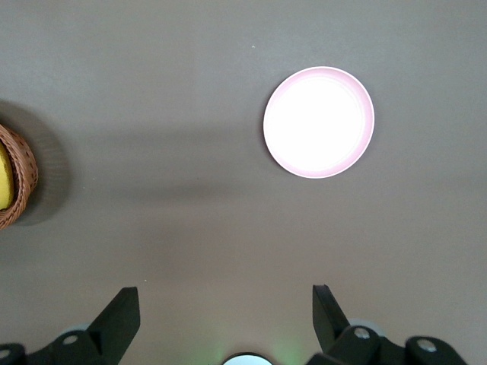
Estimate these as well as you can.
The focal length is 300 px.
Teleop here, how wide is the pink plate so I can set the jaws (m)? 0.198 m.
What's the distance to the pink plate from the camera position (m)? 0.532 m.
